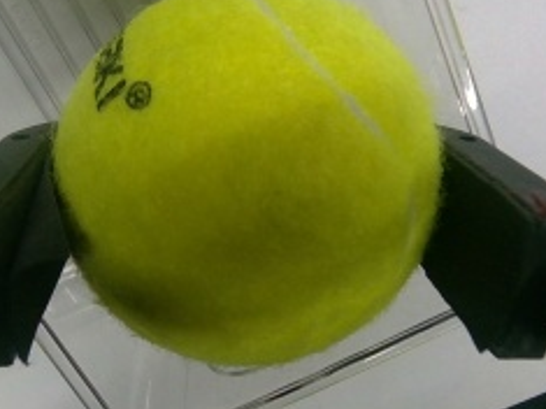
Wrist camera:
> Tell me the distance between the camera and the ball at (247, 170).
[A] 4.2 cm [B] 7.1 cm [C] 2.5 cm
[B] 7.1 cm
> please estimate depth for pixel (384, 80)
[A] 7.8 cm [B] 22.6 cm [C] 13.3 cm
[A] 7.8 cm
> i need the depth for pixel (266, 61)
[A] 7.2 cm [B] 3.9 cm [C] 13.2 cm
[A] 7.2 cm
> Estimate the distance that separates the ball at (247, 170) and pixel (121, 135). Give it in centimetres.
2.0 cm
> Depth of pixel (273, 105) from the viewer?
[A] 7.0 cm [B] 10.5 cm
[A] 7.0 cm
